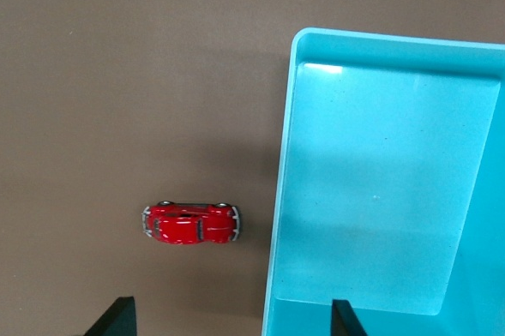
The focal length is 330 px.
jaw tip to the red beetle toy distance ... 224 millimetres
